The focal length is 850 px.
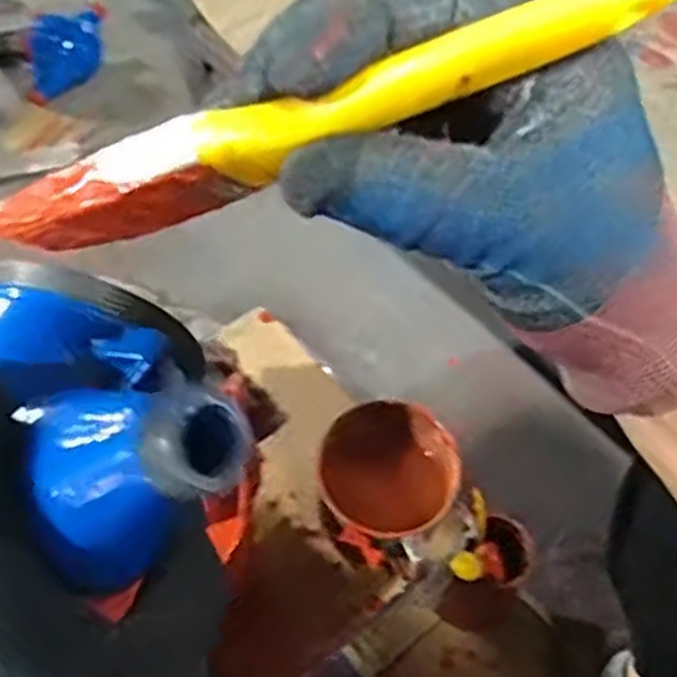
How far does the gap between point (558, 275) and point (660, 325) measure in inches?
1.47

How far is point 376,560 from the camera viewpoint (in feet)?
1.817

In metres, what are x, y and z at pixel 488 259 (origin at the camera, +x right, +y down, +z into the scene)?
(0.036, -0.019, 0.205)

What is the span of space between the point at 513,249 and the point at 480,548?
1.766 feet

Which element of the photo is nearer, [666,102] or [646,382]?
[646,382]

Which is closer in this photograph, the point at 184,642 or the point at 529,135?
the point at 529,135

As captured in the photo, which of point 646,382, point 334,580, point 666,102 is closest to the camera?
point 646,382

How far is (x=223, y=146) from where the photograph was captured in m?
0.199

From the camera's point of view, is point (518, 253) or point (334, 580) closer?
point (518, 253)

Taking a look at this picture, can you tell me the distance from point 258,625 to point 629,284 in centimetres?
42.3

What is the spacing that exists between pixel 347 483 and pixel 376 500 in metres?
0.026

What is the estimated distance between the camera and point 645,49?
1149 millimetres

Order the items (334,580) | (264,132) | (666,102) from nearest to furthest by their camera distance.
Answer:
(264,132) < (334,580) < (666,102)

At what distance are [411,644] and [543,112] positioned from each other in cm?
68.3

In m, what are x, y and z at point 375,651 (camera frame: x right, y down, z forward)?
(0.035, 0.294, 0.796)

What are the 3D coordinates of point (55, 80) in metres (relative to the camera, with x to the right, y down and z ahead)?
(-0.389, -0.355, 1.204)

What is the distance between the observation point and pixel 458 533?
0.617m

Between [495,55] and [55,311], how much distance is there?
13.6cm

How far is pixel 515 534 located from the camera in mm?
728

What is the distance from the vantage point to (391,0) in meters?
0.188

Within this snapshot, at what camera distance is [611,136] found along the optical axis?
0.675ft

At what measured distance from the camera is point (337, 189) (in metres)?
0.199

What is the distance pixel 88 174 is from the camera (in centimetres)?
21.1
